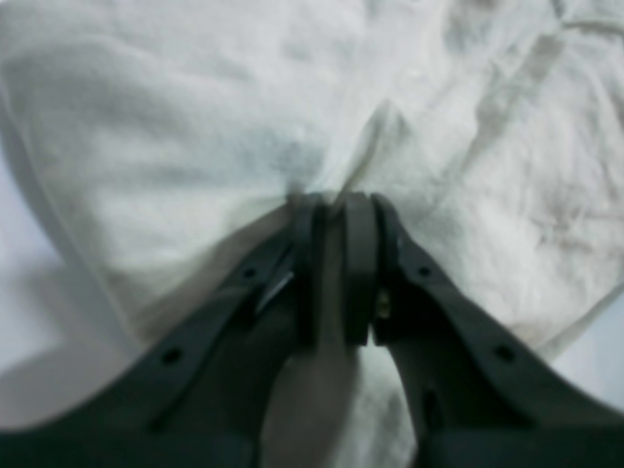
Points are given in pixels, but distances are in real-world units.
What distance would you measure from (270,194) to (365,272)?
0.04 m

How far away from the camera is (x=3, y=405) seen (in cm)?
10.3

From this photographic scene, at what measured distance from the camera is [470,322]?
0.216 feet

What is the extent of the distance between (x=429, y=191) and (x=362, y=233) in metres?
0.04

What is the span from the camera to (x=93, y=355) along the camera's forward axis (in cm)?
11.1

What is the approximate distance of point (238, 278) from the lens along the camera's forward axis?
0.09 meters

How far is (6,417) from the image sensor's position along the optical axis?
103mm

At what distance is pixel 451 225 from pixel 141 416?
105 millimetres

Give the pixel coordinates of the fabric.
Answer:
(179,162)

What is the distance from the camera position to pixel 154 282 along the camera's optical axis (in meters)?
0.10

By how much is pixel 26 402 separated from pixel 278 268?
0.08m

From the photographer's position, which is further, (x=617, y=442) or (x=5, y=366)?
(x=5, y=366)

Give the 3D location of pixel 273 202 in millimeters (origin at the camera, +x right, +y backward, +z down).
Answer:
(-12, -115, -10)

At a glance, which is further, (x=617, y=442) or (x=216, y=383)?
(x=216, y=383)

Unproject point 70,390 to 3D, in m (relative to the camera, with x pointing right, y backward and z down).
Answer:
(-0.070, -0.108, 0.046)

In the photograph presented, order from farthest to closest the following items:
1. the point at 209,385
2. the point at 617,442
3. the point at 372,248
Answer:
the point at 372,248 → the point at 209,385 → the point at 617,442

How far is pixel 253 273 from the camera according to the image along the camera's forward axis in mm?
87

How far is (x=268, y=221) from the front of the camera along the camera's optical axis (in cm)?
11.3
